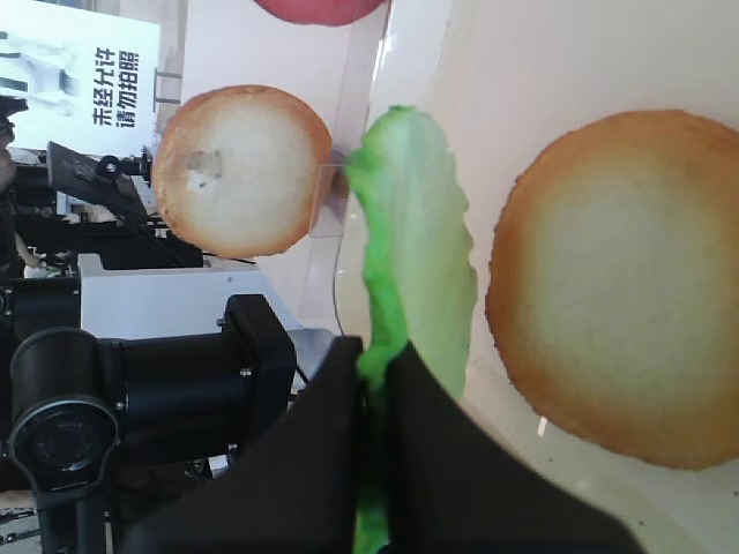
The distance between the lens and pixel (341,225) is 31.6 centimetres.
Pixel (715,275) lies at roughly 13.2 centimetres from the camera.
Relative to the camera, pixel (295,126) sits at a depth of 29.9 centimetres.
